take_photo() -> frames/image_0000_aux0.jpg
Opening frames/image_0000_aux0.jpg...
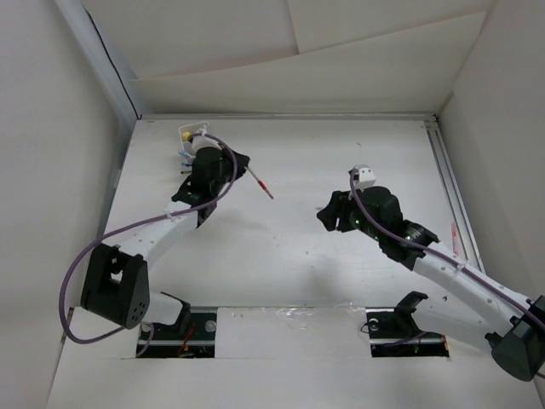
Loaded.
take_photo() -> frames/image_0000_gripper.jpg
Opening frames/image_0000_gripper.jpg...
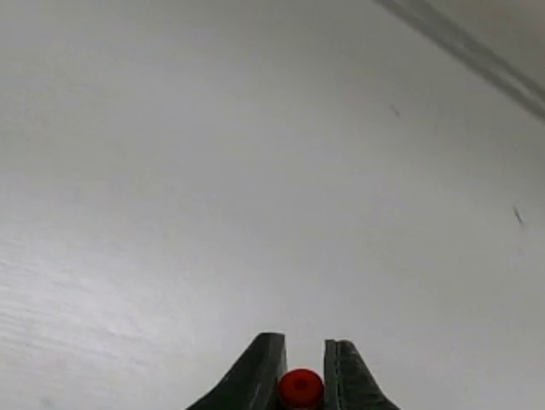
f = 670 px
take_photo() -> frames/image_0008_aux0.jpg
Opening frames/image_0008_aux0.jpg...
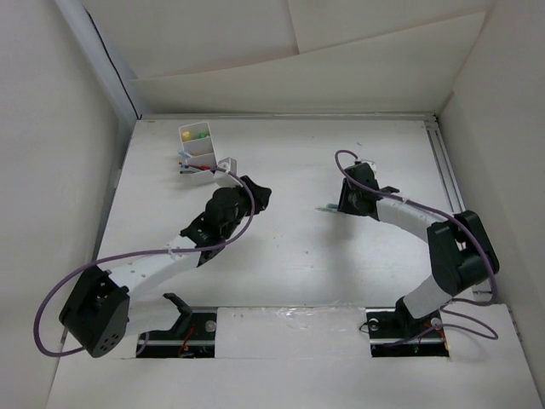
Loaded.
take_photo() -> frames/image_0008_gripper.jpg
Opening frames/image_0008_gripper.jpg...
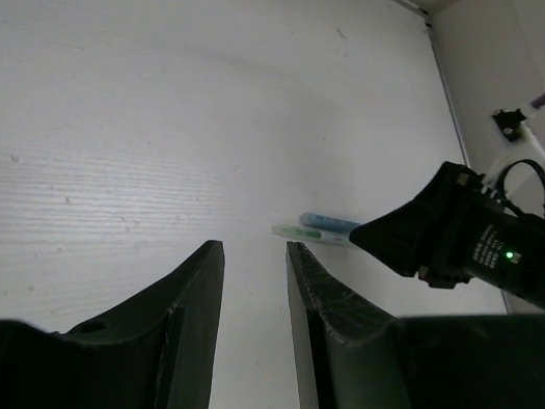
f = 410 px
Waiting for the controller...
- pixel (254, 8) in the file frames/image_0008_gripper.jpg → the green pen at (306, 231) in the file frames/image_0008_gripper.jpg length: 25.5 centimeters
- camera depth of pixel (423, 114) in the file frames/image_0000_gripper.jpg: 53.6 centimeters
